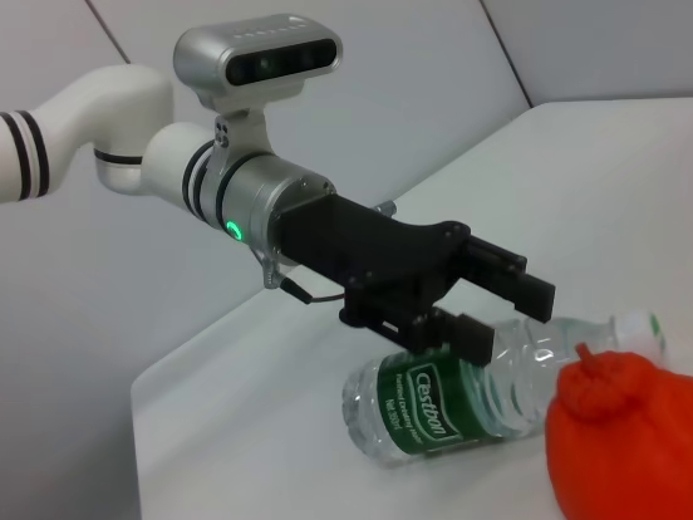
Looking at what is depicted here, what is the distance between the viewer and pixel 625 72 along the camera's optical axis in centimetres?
78.4

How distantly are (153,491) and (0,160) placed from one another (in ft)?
0.932

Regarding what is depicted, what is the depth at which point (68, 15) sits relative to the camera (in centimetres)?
78.5

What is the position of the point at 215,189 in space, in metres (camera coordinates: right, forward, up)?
(-0.072, 0.420, 0.039)

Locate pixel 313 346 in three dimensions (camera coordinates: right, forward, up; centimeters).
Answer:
(-3.0, 68.4, -7.7)

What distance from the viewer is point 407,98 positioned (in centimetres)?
93.1

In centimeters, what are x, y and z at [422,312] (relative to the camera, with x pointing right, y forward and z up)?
(3.4, 33.8, -2.3)

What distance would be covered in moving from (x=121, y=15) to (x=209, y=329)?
0.353 meters

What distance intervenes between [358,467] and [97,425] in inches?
19.14

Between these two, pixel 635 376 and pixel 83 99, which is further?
pixel 83 99

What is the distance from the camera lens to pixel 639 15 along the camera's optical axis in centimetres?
71.7

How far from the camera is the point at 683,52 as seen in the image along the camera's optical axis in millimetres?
697

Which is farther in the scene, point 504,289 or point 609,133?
point 609,133

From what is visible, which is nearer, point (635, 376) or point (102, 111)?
point (635, 376)

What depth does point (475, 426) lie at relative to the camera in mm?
400

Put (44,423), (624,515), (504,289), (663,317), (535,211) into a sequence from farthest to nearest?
(44,423) > (535,211) > (663,317) > (504,289) > (624,515)

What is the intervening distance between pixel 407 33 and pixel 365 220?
60.1cm

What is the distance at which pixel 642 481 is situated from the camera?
0.298 metres

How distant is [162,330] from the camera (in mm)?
873

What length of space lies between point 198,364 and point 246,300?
0.412 ft

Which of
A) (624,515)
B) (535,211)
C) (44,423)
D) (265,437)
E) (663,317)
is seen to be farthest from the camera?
(44,423)

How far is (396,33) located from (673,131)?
14.57 inches

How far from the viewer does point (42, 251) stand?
0.815 metres
